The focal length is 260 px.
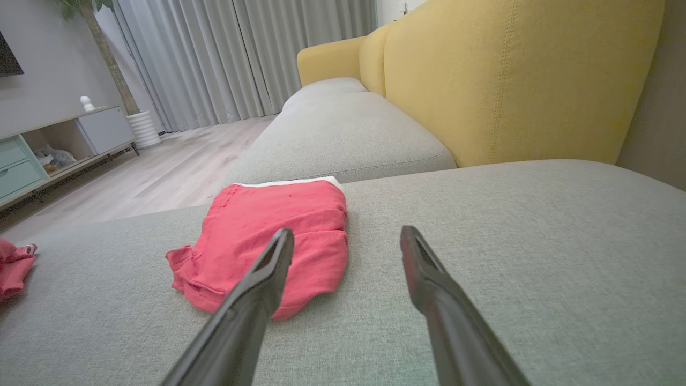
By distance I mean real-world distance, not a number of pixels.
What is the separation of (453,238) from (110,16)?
14.339 ft

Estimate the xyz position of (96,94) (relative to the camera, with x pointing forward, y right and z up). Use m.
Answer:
(2.543, -2.485, 1.211)

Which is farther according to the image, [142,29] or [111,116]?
[142,29]

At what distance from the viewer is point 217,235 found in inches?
9.63

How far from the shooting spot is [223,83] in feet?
10.83

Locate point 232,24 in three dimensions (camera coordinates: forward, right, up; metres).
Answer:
(3.000, -1.295, 2.197)

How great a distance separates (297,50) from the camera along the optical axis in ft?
10.39

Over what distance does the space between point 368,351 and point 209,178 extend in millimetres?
1773

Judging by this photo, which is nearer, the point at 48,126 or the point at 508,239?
the point at 508,239

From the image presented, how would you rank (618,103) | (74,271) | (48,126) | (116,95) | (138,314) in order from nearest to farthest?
1. (138,314)
2. (74,271)
3. (618,103)
4. (48,126)
5. (116,95)

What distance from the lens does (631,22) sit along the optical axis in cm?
39.6

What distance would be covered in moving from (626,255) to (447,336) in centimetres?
24.0

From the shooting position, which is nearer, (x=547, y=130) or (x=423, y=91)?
(x=547, y=130)

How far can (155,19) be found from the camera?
2.92 meters

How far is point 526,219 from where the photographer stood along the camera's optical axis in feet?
0.85

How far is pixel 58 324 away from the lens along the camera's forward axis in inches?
8.97

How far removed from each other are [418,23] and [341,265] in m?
0.91

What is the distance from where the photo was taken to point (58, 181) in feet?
7.31

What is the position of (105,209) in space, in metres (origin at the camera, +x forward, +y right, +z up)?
(1.504, -1.390, 0.029)

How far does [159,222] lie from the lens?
0.39 metres

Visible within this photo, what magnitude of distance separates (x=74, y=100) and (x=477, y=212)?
11.421 feet

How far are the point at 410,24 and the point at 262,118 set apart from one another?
9.032ft

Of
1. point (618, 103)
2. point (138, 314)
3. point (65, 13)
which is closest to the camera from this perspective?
point (138, 314)
